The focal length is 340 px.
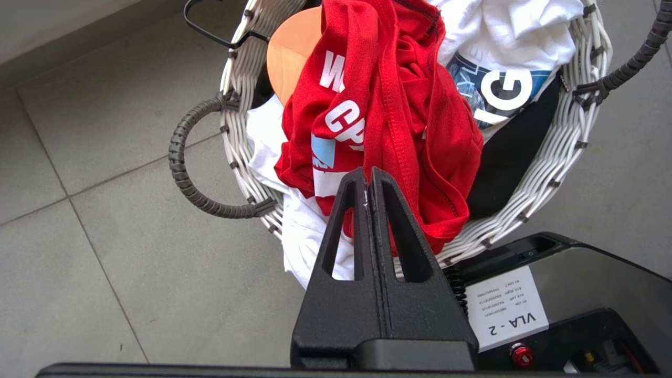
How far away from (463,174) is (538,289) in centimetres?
26.2

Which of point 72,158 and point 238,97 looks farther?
point 72,158

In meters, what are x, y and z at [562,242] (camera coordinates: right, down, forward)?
(0.297, 0.067, 0.438)

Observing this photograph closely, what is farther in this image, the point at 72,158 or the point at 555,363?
the point at 72,158

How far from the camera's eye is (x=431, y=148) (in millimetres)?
245

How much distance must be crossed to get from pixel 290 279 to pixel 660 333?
588mm

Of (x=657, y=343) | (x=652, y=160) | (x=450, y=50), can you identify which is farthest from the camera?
(x=652, y=160)

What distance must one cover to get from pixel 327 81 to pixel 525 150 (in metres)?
0.223

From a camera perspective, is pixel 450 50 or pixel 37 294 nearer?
pixel 450 50

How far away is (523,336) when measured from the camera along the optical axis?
0.445m

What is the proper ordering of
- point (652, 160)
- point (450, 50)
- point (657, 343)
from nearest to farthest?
point (450, 50)
point (657, 343)
point (652, 160)

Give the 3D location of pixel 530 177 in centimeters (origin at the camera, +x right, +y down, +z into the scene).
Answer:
(20.7, -1.5, 35.4)

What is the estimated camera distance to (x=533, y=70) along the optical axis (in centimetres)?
31.2

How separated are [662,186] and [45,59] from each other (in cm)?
119.3

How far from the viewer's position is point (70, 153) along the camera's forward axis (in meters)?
0.709

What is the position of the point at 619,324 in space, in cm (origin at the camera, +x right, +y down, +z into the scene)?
(37.7, 17.6, 44.2)

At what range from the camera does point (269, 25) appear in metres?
0.354

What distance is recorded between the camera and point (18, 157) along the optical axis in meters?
0.714

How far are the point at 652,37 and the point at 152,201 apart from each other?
784mm

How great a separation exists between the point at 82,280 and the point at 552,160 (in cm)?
90.4

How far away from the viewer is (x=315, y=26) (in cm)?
32.3

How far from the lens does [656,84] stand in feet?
2.027

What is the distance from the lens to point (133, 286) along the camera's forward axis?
29.39 inches
